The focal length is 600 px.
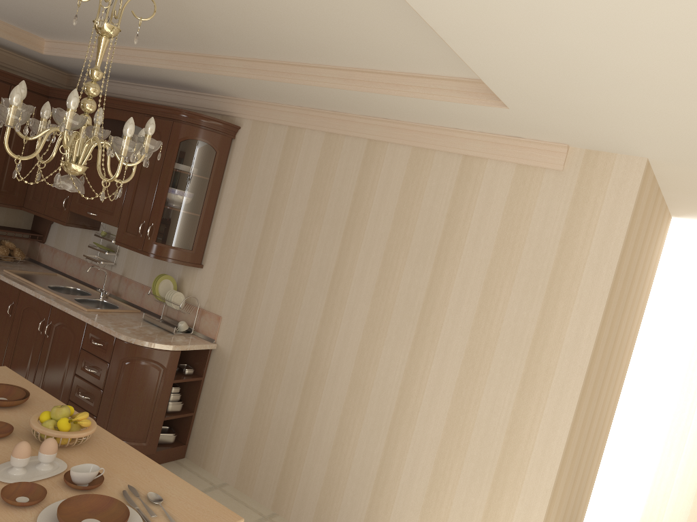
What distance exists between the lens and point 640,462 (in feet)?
16.3

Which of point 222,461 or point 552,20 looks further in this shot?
point 222,461

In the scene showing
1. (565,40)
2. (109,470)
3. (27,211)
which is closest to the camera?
(565,40)

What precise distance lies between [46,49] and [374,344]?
3.29 m

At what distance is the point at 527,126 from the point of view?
112 inches

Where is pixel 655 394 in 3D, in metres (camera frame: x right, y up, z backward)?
(2.52, -1.10, -4.95)

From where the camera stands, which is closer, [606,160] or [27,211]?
[606,160]

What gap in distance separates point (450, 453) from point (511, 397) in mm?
460

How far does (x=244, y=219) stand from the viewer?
409 cm

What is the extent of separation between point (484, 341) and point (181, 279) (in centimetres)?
227

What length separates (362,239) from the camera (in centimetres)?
359

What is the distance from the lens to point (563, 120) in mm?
2567

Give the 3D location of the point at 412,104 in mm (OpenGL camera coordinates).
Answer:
(319, 777, -2989)

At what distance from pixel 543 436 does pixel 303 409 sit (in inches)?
56.8

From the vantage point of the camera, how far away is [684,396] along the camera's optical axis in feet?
15.9

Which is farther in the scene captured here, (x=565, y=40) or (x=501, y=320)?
(x=501, y=320)

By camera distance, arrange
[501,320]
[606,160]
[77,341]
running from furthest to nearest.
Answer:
1. [77,341]
2. [501,320]
3. [606,160]

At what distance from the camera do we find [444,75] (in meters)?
2.73

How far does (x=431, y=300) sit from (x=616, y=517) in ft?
10.2

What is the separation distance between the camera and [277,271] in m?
3.90

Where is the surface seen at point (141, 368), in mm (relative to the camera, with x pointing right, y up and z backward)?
(-1277, -667, -3732)

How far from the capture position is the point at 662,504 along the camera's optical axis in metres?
4.86

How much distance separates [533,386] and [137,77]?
137 inches
